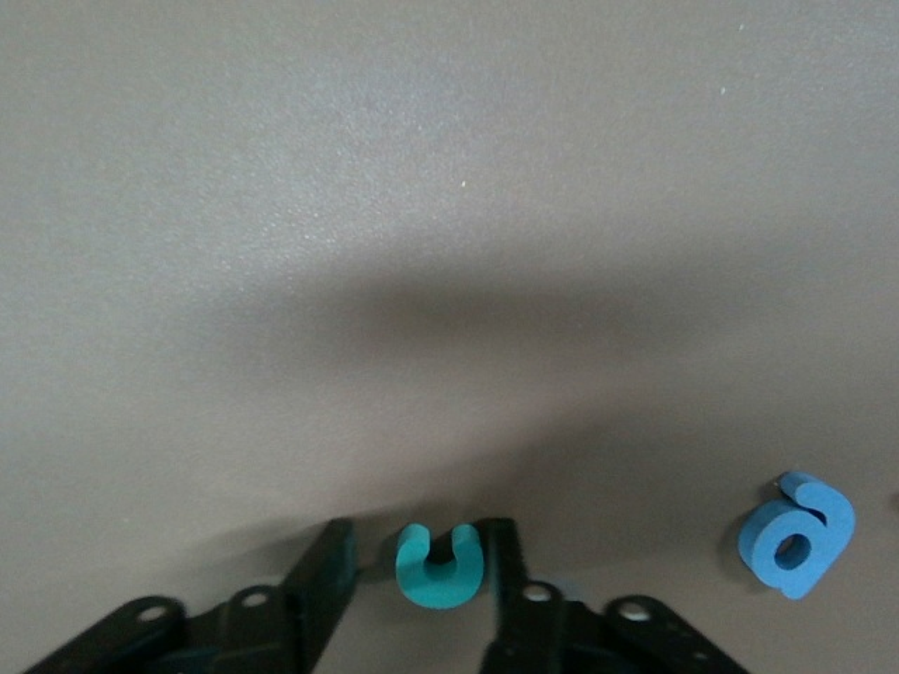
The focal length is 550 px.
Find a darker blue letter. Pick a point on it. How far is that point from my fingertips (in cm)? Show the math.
Where the fingertips would meet: at (419, 548), depth ~ 16.4 cm
Darker blue letter: at (795, 535), depth ~ 15.6 cm
Ahead = object depth - fingertip depth = 15.6 - 16.4 = -0.8 cm
Right of the fingertips ~ 10.9 cm
Down from the fingertips ~ -0.7 cm
Distance = sqrt(ahead**2 + right**2 + down**2) = sqrt((-0.8)**2 + 10.9**2 + (-0.7)**2) = 11.0 cm
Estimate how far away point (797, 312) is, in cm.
14.9
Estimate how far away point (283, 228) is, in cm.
13.9
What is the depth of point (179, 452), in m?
0.147
